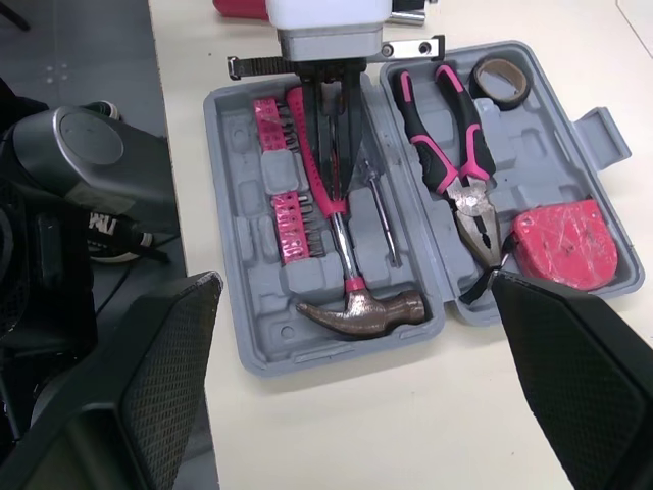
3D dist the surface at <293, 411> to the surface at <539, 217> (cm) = 19
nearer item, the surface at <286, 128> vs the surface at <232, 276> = surface at <232, 276>
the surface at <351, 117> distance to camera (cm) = 22
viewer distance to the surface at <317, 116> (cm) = 22
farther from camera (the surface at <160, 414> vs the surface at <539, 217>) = surface at <539, 217>
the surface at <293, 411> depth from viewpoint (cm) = 23
